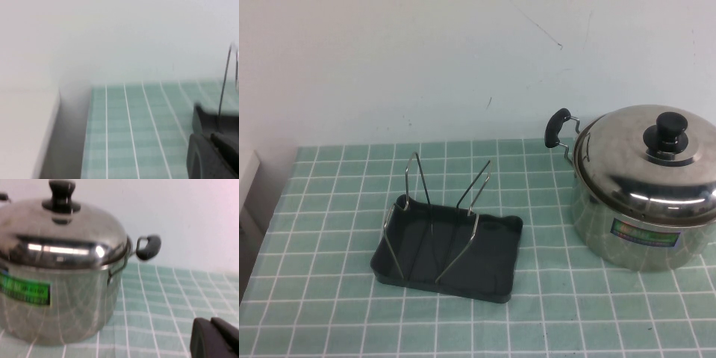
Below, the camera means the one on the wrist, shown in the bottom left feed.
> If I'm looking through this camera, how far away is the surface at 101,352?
Around 0.333 m
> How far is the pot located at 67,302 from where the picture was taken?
Around 0.294 m
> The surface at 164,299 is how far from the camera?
Around 0.472 m
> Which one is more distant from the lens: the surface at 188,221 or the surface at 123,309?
The surface at 188,221
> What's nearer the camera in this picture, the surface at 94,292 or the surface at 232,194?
The surface at 94,292
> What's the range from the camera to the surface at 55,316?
Around 0.302 m
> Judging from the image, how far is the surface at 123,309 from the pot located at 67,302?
Around 0.152 m
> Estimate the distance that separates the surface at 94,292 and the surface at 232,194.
Around 0.436 m
